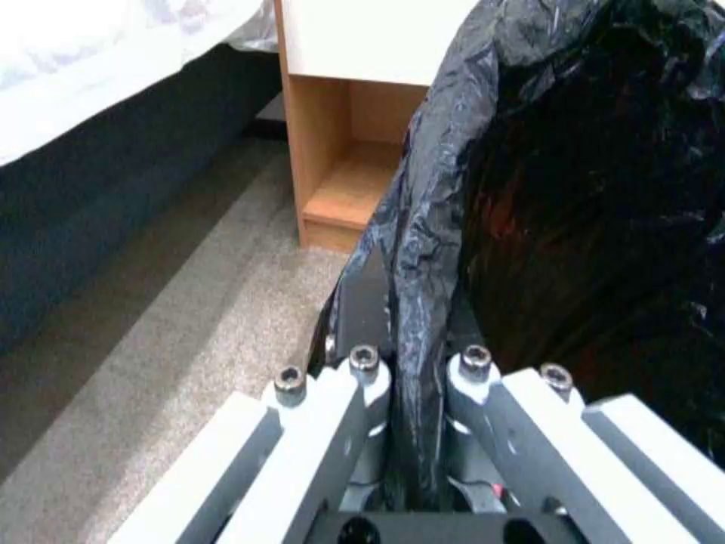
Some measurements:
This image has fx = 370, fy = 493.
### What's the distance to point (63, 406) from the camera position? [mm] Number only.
566

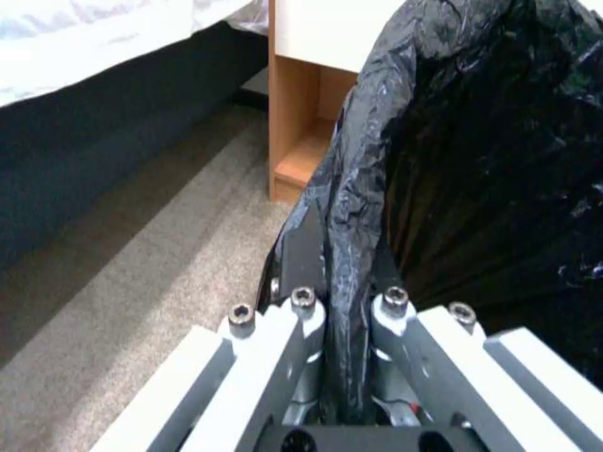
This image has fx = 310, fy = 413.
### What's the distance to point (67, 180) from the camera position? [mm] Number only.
403

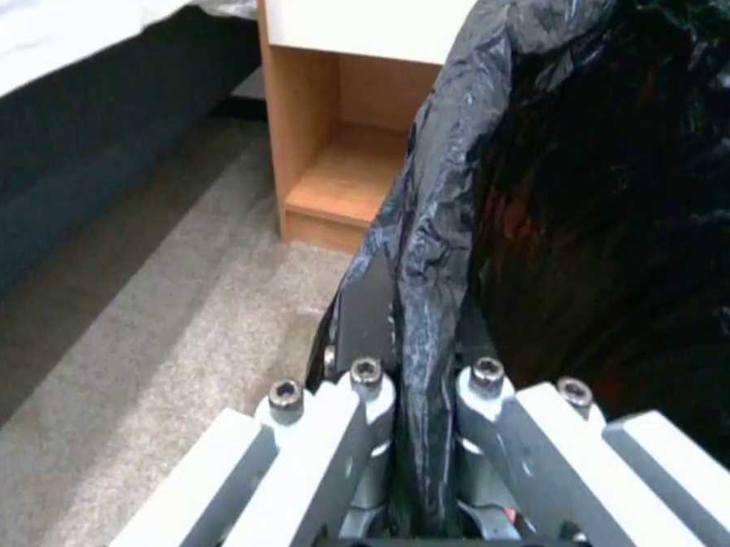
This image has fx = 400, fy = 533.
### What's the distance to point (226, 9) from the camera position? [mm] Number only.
613

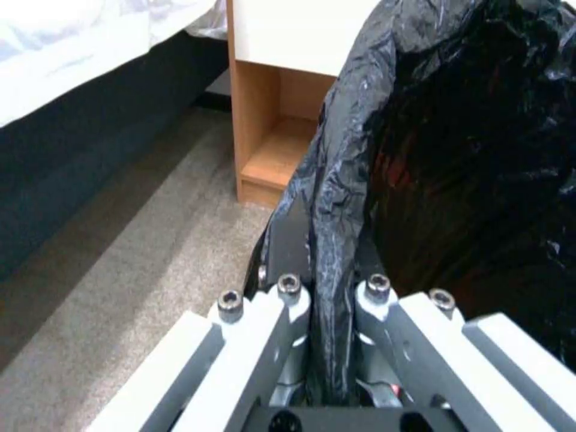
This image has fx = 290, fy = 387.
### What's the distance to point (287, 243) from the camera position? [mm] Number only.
106

